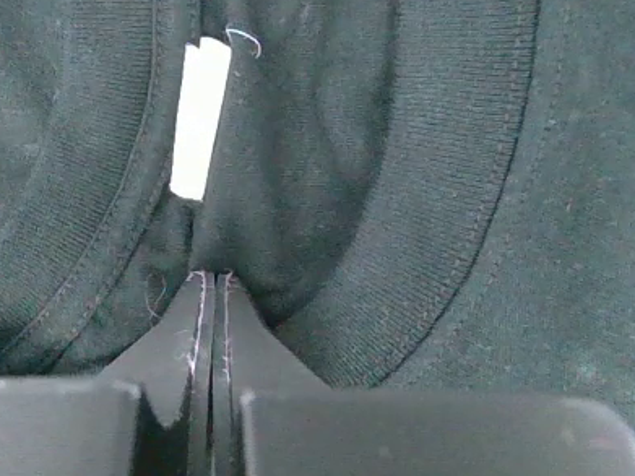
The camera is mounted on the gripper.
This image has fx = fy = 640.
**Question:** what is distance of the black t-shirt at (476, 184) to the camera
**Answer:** approx. 11.9 cm

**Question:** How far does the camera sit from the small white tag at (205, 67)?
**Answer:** approx. 13.0 cm

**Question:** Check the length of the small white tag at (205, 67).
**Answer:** approx. 3.4 cm

